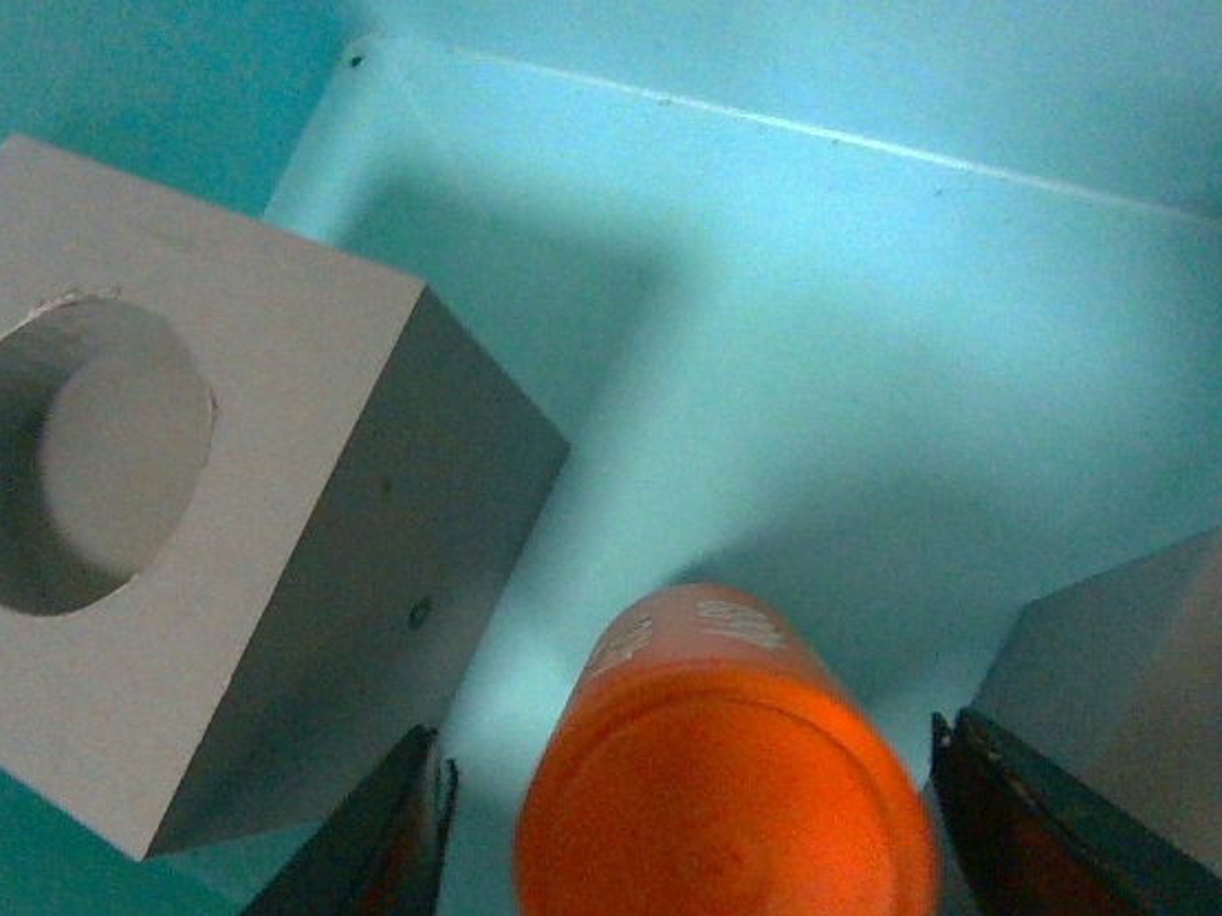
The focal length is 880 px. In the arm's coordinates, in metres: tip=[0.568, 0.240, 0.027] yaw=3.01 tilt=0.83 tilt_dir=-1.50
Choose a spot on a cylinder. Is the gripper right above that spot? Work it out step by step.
Cylinder: pixel (725, 846)
Going straight down, the gripper lands at: (652, 735)
Error right in the image ≈ 0.009 m
Error up in the image ≈ -0.011 m
Image right, in the arm's axes = (cos(yaw), sin(yaw)) = (cos(3.01), sin(3.01)) = (-0.991, 0.131)
Image up, in the arm's axes = (-sin(yaw), cos(yaw)) = (-0.131, -0.991)
Move = error right * image right + error up * image up = 0.009 * (-0.991, 0.131) + (-0.011) * (-0.131, -0.991) = (-0.007, 0.012) m
Target = tip + move = (0.568, 0.240) + (-0.007, 0.012) = (0.561, 0.252) m
Length of the move = sqrt((-0.007)^2 + 0.012^2) = 0.014 m
Lined up (within 0.02 m)? 0.014 < 0.02, so yes
